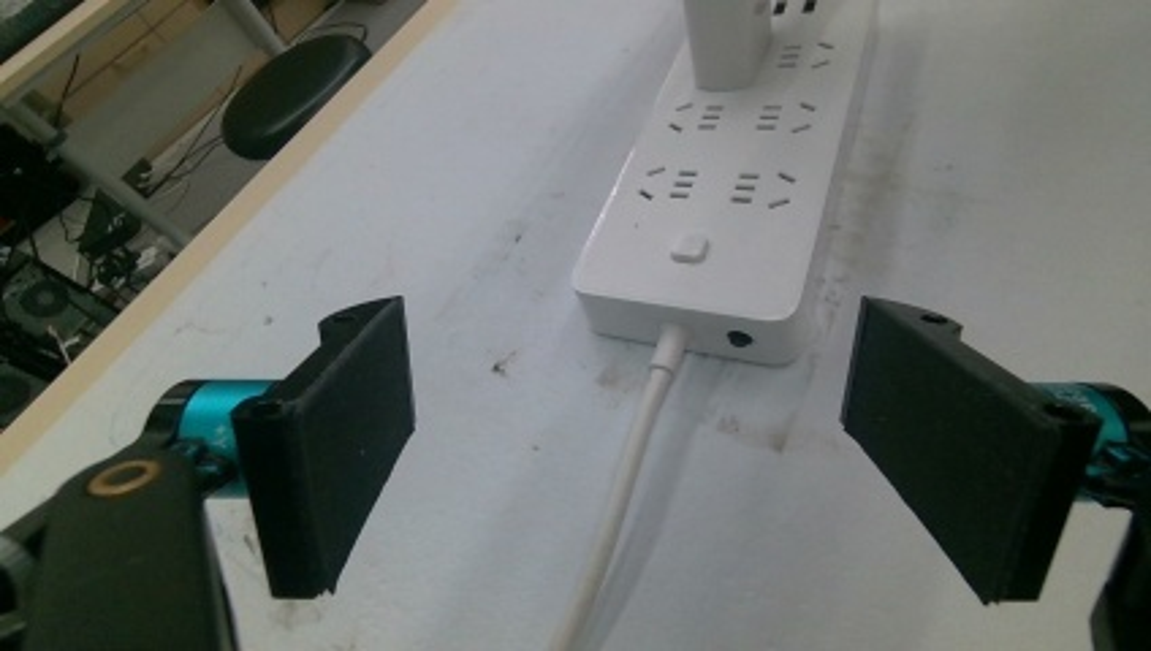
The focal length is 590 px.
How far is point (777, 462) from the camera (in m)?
0.20
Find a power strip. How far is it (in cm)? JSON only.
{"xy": [701, 250], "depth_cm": 21.8}
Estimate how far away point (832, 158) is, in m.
0.23
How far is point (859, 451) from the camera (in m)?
0.19
